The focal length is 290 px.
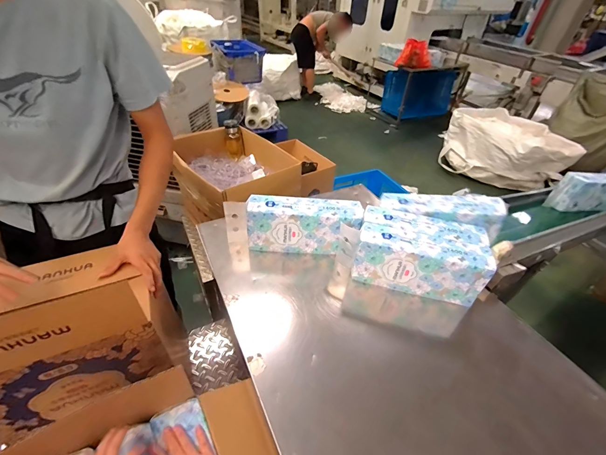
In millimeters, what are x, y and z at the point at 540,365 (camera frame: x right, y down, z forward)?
(617, 359, 759)

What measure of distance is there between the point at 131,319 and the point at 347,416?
1.560 feet

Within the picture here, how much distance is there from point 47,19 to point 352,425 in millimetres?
961

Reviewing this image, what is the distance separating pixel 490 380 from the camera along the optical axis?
26.86 inches

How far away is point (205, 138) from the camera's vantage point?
1.437m

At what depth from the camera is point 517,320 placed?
833 millimetres

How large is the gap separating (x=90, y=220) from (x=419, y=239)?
0.846m

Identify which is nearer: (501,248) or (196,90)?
(501,248)

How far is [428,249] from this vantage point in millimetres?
763

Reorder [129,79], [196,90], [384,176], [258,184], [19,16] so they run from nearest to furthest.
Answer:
[19,16], [129,79], [258,184], [196,90], [384,176]

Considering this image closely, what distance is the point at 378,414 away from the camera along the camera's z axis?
611 millimetres

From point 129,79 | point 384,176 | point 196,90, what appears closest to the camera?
point 129,79

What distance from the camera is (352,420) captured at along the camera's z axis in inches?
23.80

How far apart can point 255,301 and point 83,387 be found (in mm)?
405

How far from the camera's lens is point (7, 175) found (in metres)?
0.620

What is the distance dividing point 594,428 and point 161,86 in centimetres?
119.6

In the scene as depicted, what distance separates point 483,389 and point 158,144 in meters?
0.954

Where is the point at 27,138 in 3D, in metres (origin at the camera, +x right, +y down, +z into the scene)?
(-0.553, -0.179, 0.585)

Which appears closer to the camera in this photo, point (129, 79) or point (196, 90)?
point (129, 79)

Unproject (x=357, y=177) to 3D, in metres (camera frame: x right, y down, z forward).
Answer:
(0.388, -0.355, 2.086)

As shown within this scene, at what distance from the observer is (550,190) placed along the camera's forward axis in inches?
52.10

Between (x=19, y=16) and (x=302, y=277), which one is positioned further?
(x=302, y=277)

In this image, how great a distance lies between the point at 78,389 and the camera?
1.958ft
